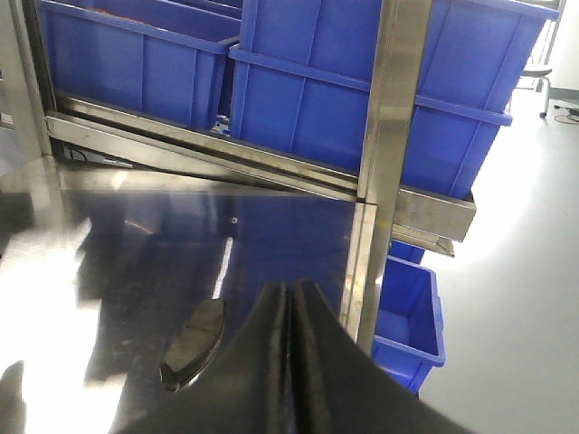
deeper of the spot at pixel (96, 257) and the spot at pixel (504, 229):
The spot at pixel (504, 229).
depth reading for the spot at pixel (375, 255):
0.680 meters.
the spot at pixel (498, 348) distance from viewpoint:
1.550 meters.
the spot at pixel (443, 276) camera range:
1.897 meters.
